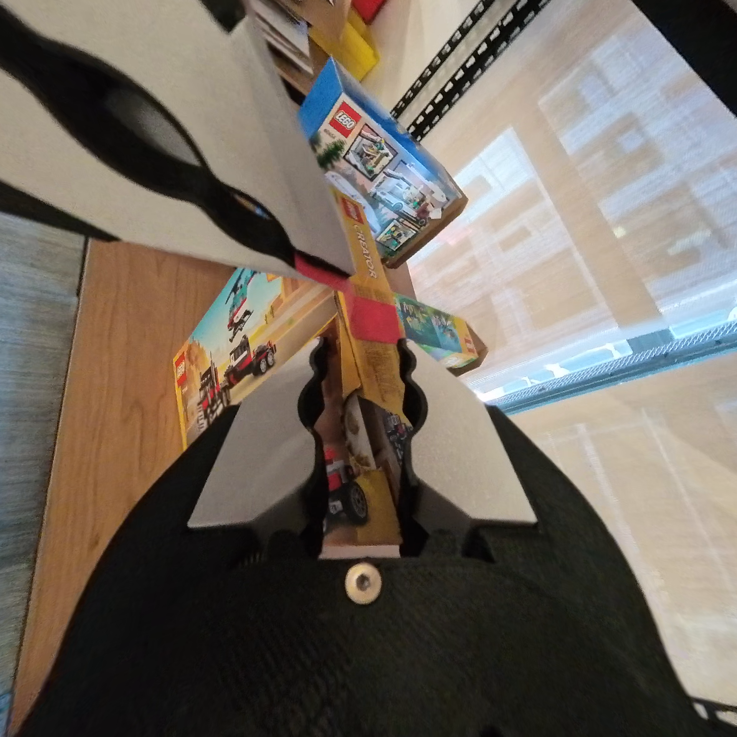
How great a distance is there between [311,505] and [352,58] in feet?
4.550

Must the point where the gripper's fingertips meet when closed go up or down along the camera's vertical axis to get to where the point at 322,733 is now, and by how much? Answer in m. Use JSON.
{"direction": "down", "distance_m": 0.057}

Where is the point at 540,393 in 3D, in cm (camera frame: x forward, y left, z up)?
(55.7, -31.0, -4.5)

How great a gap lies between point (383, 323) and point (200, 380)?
0.639 feet

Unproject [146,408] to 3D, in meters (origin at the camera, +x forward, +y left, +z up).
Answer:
(0.301, 0.216, -0.039)

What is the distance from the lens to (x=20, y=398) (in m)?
1.070

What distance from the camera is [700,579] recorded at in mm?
394

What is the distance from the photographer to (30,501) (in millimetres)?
999

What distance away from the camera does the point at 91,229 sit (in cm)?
7.9

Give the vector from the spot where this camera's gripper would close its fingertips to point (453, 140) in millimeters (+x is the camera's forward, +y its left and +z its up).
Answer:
(607, -210, 547)

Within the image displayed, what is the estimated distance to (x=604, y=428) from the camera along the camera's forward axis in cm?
48.5

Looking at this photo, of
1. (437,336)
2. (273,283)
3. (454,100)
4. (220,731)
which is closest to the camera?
(220,731)

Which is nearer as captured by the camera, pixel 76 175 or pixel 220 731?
pixel 220 731

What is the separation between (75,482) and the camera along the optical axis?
249 mm

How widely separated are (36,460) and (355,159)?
54.86 inches

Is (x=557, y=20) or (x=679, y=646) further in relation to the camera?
(x=557, y=20)

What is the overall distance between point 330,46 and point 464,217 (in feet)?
2.567

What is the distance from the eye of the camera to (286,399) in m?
0.096

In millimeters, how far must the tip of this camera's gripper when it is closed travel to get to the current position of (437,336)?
228

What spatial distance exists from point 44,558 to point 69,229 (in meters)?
0.276

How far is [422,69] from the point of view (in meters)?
0.866

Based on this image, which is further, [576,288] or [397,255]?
[397,255]

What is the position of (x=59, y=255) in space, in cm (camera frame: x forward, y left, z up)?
(130.3, 130.2, 47.5)

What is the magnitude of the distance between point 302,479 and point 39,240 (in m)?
1.884

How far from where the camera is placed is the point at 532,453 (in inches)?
3.07

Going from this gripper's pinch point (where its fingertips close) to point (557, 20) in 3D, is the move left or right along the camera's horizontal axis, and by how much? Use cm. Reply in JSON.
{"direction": "right", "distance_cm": 37.1}

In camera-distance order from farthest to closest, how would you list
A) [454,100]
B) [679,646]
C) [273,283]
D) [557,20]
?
[454,100] > [557,20] > [679,646] > [273,283]
